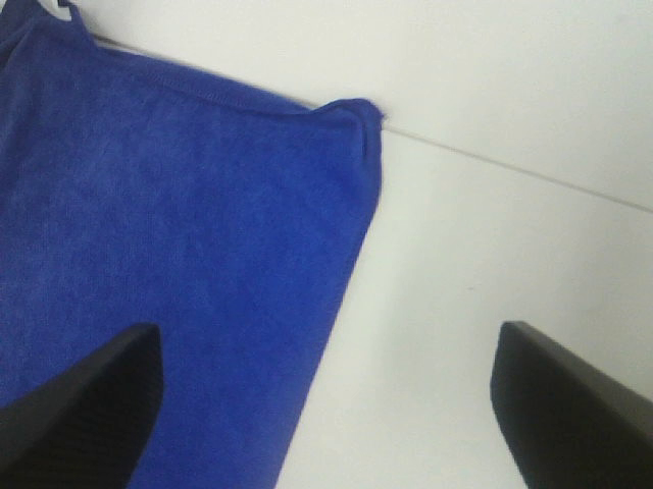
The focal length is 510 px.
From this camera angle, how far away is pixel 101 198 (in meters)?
0.37

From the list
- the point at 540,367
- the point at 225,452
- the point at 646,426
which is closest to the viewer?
the point at 646,426

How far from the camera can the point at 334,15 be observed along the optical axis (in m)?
0.38

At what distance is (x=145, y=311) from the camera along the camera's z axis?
1.151 feet

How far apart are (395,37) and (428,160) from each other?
0.314 feet

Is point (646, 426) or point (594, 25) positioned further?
point (594, 25)

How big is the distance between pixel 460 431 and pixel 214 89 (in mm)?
292

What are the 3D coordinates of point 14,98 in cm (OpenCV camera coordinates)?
(-23.5, -9.7, 38.8)

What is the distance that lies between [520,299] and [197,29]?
30.4cm

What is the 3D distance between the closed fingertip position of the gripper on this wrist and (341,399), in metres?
0.23

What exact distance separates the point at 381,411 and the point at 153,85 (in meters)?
0.28

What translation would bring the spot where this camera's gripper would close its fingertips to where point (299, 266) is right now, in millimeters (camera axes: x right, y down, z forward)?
(-19, -4, 230)

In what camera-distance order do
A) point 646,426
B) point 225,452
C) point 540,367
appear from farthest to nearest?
point 225,452, point 540,367, point 646,426

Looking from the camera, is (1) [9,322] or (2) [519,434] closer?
(2) [519,434]

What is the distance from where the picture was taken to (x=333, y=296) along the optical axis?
0.34 metres

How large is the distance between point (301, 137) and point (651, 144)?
238mm

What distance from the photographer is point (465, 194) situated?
35.2cm

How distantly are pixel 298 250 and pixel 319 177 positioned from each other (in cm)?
5.4

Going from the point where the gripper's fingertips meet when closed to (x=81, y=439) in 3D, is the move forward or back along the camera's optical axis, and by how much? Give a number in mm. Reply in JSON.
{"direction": "back", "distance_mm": 36}

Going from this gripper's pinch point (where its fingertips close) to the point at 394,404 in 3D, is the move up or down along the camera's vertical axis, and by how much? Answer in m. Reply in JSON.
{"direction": "down", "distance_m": 0.084}

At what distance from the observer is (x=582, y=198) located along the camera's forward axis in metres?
0.35

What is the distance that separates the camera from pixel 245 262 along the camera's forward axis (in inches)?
13.91

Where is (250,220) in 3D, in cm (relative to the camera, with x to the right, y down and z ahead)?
(-5.4, -0.5, 35.9)

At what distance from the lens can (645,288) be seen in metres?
0.33

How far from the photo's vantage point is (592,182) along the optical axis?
34.6 centimetres

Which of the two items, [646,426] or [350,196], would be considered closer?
[646,426]

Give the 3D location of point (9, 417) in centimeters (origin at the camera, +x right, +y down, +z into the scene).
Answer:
(-4.8, 2.9, 7.7)
